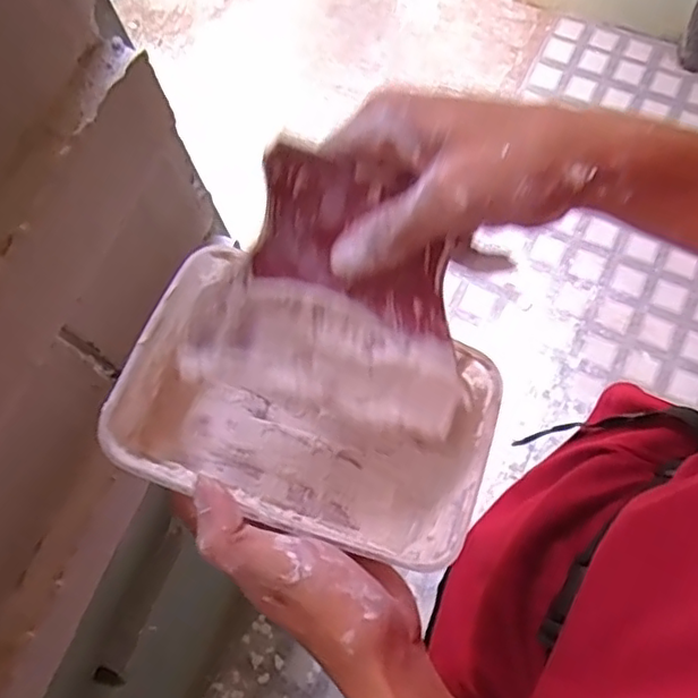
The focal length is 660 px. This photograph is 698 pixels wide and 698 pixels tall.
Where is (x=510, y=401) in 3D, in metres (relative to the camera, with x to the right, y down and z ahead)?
(0.378, 0.123, 1.536)

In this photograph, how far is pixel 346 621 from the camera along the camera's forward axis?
26.2 centimetres

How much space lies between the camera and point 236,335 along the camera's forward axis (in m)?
0.287

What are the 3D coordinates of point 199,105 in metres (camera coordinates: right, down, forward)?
(-0.442, -0.721, 1.948)

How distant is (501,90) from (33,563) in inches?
66.27

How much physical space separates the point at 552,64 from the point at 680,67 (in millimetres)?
345

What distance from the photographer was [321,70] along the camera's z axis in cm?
191.2

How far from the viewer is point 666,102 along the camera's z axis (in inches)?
70.70

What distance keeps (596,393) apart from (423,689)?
53.27 inches

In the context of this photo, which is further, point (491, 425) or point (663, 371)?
point (663, 371)

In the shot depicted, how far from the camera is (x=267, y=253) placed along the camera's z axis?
0.282 metres

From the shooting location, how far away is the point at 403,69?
6.187 ft

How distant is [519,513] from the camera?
0.431 metres

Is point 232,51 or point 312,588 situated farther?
point 232,51

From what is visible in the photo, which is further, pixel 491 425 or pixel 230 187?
pixel 230 187

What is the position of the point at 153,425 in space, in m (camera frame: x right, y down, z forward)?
(-0.095, 0.037, 0.319)

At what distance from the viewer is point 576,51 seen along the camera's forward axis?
6.010 ft

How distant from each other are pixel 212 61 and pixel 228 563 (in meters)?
1.913

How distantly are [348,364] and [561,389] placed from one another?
1341mm

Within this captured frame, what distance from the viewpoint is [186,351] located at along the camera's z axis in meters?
0.286

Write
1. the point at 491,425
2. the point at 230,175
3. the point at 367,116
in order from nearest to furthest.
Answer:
the point at 367,116 < the point at 491,425 < the point at 230,175

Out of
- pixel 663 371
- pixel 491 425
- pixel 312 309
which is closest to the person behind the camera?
pixel 312 309

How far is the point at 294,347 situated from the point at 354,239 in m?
0.054
